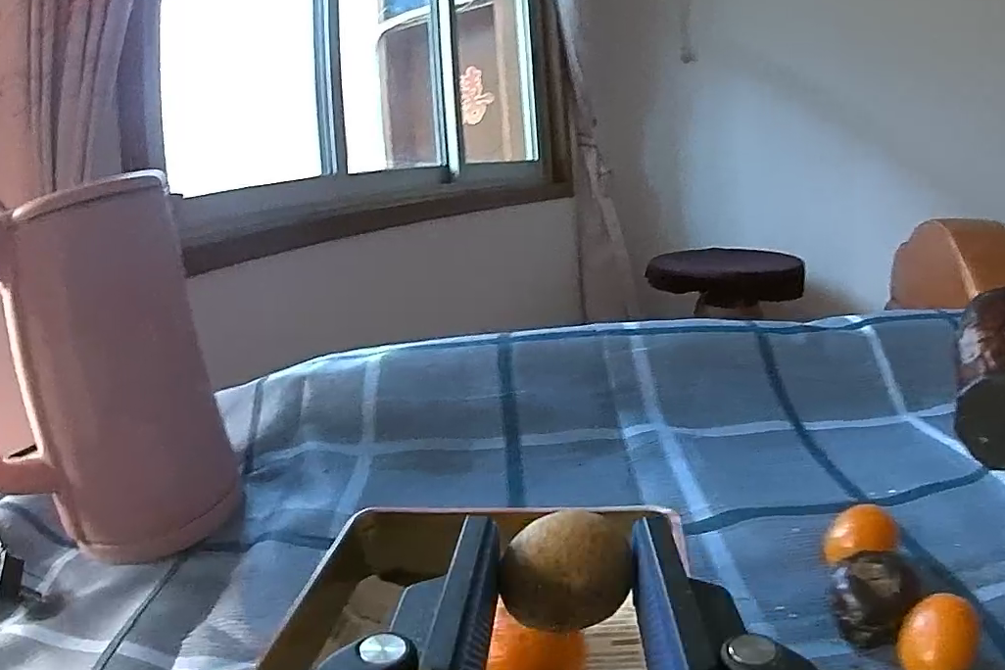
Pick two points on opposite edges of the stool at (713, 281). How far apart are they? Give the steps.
Actual span ≈ 59.0 cm
Opposite edges: (646, 279), (804, 286)
Span in the image = sqrt((804 - 646)^2 + (286 - 279)^2) = 158 px
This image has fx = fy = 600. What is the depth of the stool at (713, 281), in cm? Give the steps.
Distance from the camera = focal length * actual span / span in the image = 600 * 59.0 / 158 = 224.1 cm
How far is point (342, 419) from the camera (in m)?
0.43
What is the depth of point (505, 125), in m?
2.23
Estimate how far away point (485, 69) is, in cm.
207.0
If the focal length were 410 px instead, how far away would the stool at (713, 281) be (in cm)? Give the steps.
Distance from the camera = focal length * actual span / span in the image = 410 * 59.0 / 158 = 153.1 cm
